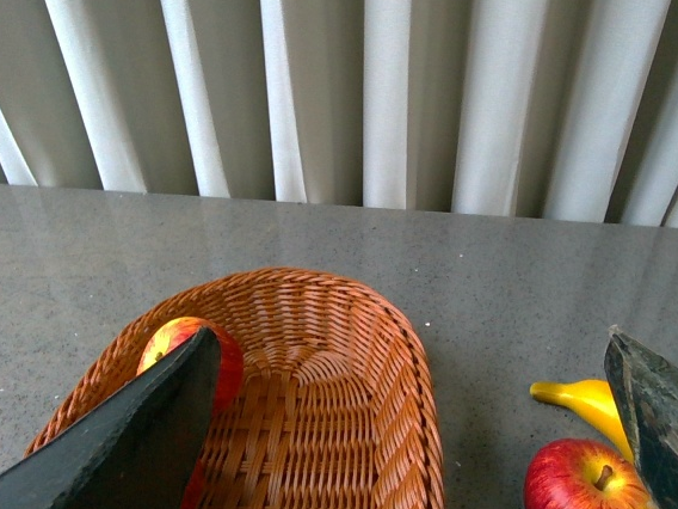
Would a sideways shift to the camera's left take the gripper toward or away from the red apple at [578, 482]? away from
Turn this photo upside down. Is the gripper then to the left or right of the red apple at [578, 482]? right
